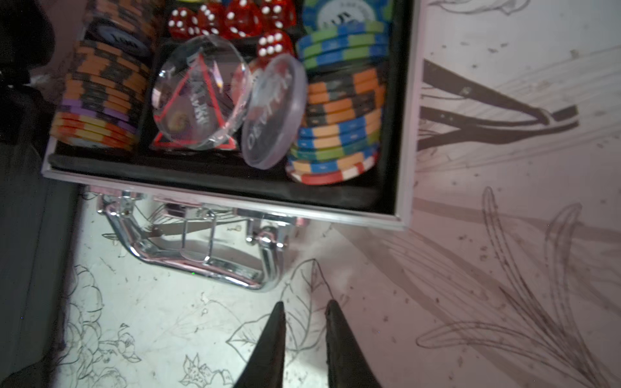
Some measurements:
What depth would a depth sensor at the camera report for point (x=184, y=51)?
0.126 m.
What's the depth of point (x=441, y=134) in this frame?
0.108 m.
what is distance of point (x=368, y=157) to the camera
0.085 m.
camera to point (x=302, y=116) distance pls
0.088 m.
